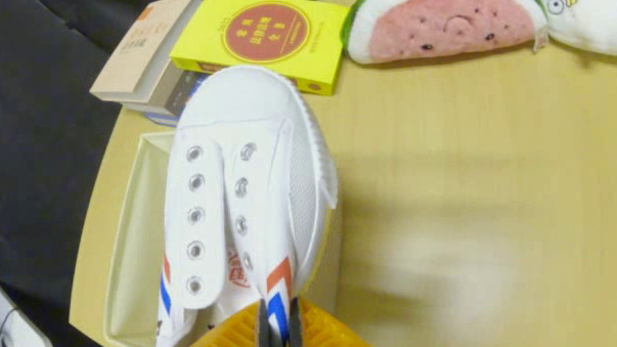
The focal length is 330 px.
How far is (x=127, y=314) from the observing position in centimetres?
27.9

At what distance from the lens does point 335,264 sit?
13.73 inches

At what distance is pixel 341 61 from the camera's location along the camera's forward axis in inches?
18.97

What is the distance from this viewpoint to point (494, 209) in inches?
13.16

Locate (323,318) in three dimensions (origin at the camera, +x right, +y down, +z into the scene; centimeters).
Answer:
(0.7, 6.9, 12.5)

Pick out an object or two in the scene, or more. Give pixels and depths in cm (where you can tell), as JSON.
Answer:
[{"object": "light wooden table", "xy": [526, 213], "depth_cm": 31.7}, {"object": "tan book", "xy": [142, 49], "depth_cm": 49.3}, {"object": "plush watermelon slice", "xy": [444, 13], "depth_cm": 33.9}, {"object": "white shoe", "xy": [245, 192]}, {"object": "open storage box", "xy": [132, 244], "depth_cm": 30.7}, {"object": "small white plush toy", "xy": [598, 18]}]

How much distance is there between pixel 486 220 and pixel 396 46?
27.3cm

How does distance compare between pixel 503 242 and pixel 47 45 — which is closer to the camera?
pixel 503 242

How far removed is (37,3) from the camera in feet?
1.857

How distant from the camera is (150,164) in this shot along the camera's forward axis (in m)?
0.343

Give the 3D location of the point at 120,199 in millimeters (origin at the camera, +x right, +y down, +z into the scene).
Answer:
(-351, 59, 546)

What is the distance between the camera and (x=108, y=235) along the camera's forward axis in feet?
1.701

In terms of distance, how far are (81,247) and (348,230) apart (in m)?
0.536

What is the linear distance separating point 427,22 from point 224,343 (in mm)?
420

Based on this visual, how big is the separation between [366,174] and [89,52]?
3.031 feet

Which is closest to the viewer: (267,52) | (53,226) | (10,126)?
(267,52)

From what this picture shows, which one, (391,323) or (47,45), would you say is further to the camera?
(47,45)

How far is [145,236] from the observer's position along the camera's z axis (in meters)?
0.328
